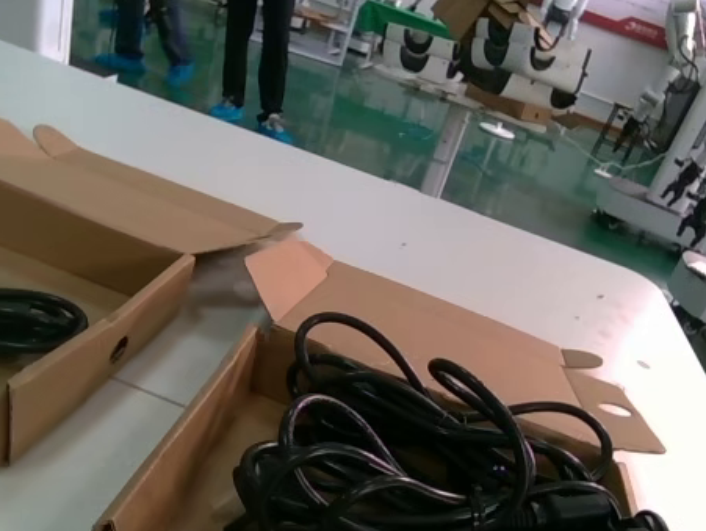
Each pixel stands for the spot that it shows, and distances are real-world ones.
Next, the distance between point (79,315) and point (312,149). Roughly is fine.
Around 100in, point to point.

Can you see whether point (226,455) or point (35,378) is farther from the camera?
Point (226,455) is further.

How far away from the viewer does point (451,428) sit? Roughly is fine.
The depth is 13in.

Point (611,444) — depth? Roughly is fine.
14in.

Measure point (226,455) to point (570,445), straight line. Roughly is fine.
Close to 8in.

